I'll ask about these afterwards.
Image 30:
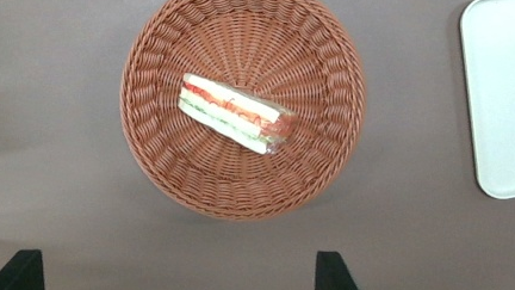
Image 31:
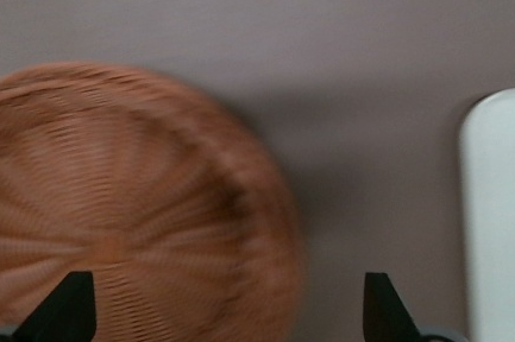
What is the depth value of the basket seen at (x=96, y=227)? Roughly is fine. 367 mm
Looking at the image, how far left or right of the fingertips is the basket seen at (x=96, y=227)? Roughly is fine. left by 123 mm
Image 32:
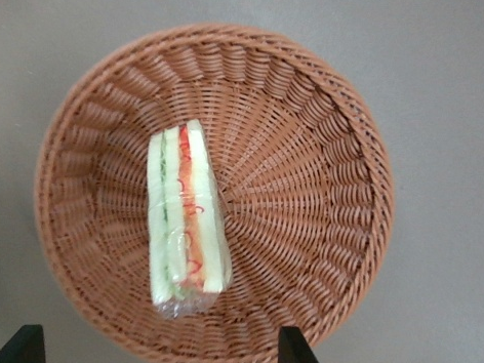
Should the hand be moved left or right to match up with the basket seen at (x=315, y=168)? right
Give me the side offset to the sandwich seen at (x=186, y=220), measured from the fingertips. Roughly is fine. right by 7 mm
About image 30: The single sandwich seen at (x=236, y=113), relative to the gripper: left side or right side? right
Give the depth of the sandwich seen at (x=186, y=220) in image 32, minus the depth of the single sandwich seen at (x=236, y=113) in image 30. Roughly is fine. -227 mm
